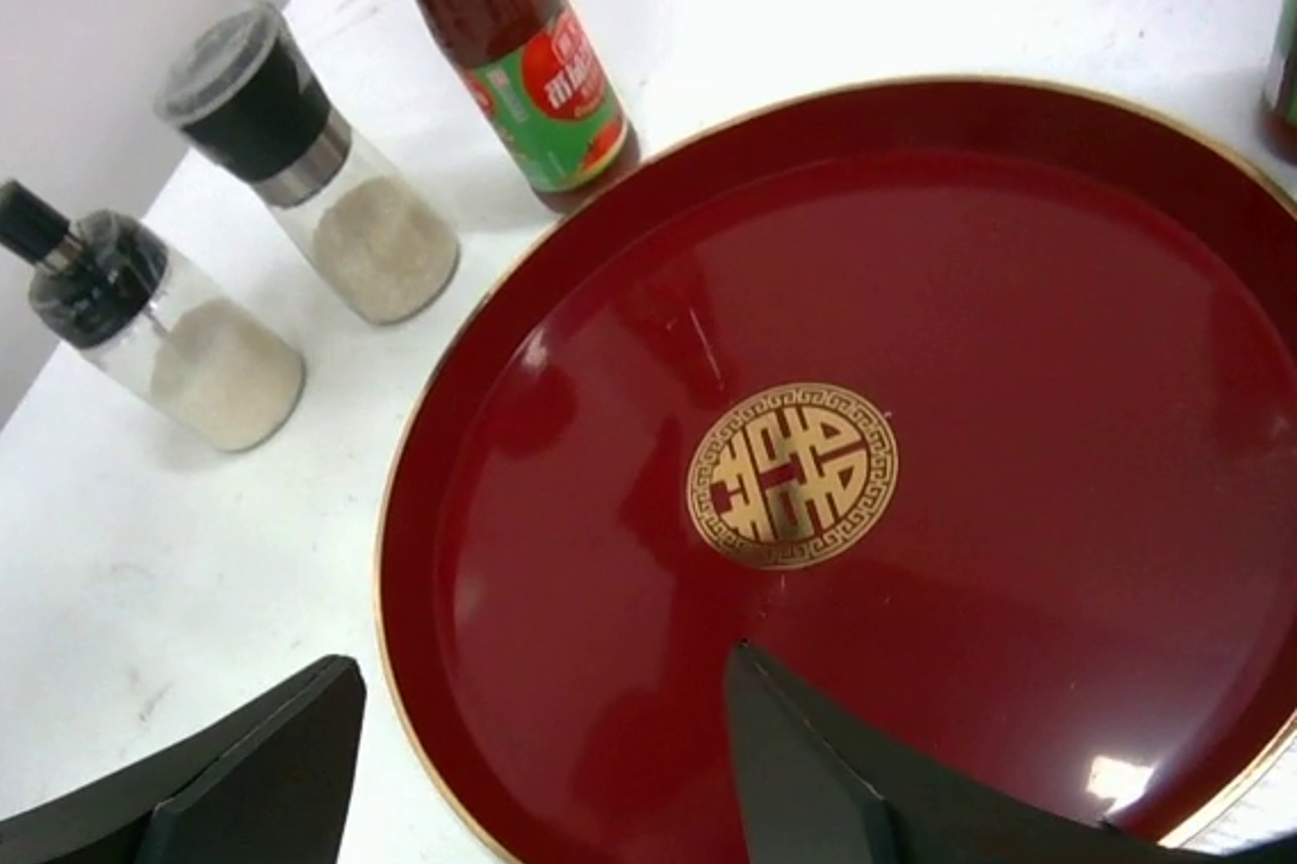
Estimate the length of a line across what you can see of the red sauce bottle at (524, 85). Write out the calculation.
Real size ≈ 5.0 cm
Edges: (485, 111), (590, 43)
Apparent size = √((590 - 485)² + (111 - 43)²) = 125 px
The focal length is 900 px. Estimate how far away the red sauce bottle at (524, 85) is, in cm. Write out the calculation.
Depth = focal length · real size / apparent size = 900 · 5.0 / 125 = 36.0 cm
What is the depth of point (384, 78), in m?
0.547
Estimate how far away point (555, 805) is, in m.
0.287
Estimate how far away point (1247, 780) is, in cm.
19.0
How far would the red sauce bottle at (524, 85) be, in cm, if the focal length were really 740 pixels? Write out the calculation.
Depth = focal length · real size / apparent size = 740 · 5.0 / 125 = 29.6 cm
